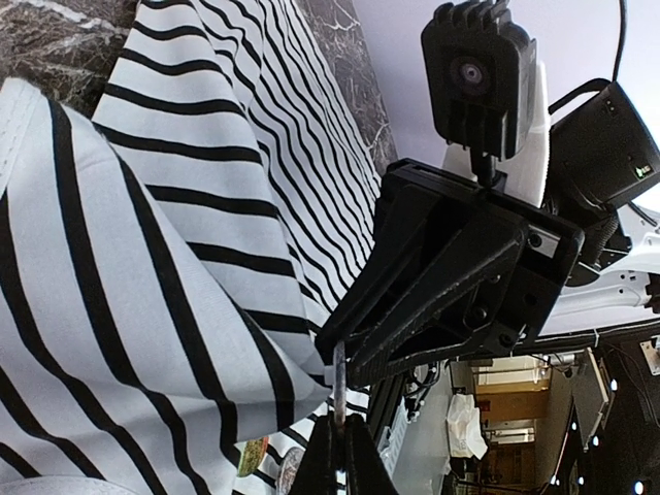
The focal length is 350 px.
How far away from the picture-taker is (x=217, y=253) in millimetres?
148

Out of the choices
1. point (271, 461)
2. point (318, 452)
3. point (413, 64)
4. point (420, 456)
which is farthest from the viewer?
point (413, 64)

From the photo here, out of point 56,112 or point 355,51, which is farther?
point 355,51

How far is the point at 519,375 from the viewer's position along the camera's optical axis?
338.8 centimetres

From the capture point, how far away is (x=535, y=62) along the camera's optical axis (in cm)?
9.3

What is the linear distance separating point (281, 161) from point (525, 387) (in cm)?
417.2

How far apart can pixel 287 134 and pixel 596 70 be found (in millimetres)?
575

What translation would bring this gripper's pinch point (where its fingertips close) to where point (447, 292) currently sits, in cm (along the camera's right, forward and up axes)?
(3.8, 2.0, 3.9)

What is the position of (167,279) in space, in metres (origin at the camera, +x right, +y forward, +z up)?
(-0.054, 0.114, -0.012)

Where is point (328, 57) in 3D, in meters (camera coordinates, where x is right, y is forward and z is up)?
(0.004, 0.347, 0.204)

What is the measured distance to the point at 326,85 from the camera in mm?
327

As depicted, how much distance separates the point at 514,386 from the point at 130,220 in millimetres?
4285

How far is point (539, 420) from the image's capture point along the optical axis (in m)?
3.15

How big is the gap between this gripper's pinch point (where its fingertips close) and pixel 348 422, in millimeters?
9

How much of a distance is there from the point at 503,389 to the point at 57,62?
4.36 meters

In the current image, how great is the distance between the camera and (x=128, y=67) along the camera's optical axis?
0.12 meters

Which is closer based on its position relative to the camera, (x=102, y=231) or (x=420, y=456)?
(x=102, y=231)

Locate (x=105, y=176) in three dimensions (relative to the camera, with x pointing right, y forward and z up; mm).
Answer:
(-78, 109, 25)

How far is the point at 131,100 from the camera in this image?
12.4 centimetres

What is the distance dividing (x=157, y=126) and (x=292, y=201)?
4.73 inches

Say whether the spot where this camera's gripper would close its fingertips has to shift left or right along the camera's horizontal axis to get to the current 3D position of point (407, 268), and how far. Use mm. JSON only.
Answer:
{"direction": "right", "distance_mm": 33}

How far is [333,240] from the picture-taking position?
29.2cm

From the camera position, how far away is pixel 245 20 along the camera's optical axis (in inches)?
7.46

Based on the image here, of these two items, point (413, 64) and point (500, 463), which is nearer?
point (413, 64)

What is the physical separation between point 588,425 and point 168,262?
0.96 metres

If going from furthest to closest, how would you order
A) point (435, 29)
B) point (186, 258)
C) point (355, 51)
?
point (355, 51) > point (186, 258) > point (435, 29)

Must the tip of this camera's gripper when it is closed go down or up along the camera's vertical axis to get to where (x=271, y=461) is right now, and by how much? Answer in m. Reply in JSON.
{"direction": "down", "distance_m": 0.069}
